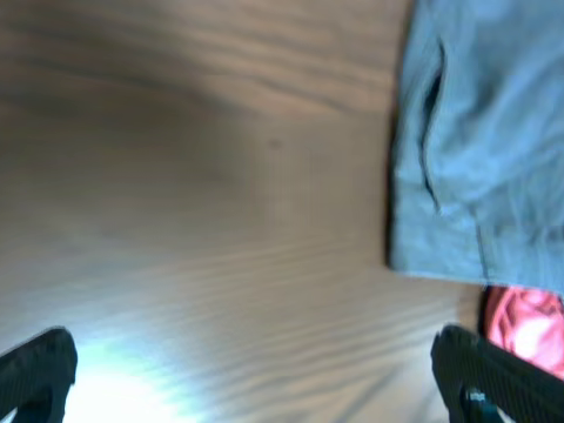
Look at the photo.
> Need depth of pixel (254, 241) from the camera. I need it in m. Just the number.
0.22
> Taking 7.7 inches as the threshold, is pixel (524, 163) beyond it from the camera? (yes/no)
yes
